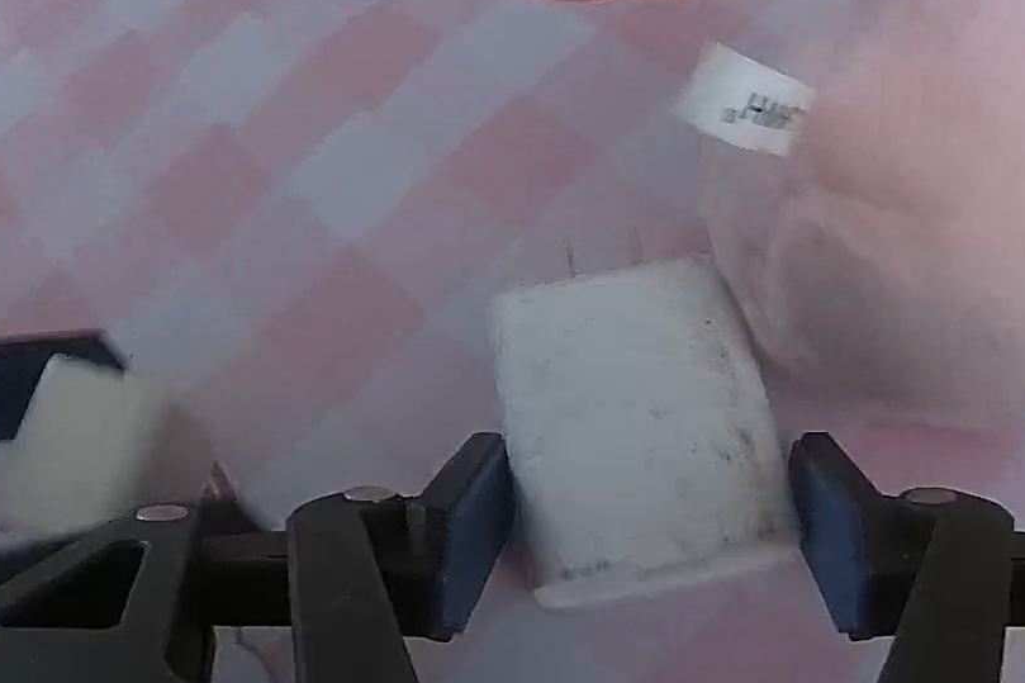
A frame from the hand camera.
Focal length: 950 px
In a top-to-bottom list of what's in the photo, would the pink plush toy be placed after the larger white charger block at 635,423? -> no
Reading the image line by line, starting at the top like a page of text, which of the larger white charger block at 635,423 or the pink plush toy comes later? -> the larger white charger block
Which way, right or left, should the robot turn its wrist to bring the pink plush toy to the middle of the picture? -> right
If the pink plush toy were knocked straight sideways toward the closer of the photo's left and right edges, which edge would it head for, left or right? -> right
